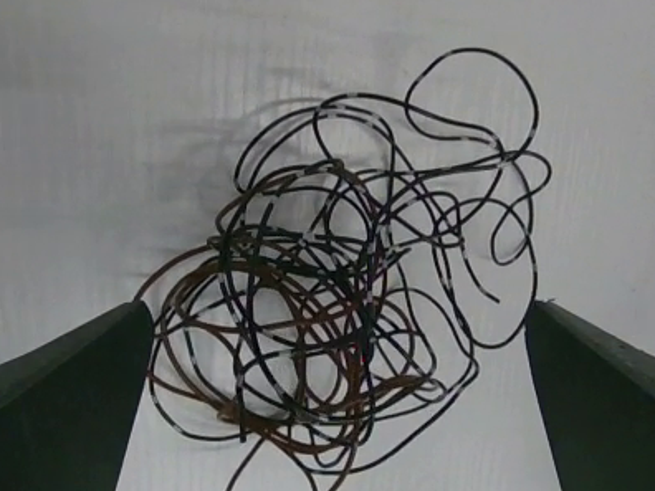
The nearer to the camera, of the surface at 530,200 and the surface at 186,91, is the surface at 186,91.
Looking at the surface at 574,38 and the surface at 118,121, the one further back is the surface at 574,38.
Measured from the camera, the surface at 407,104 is 0.226 meters away.
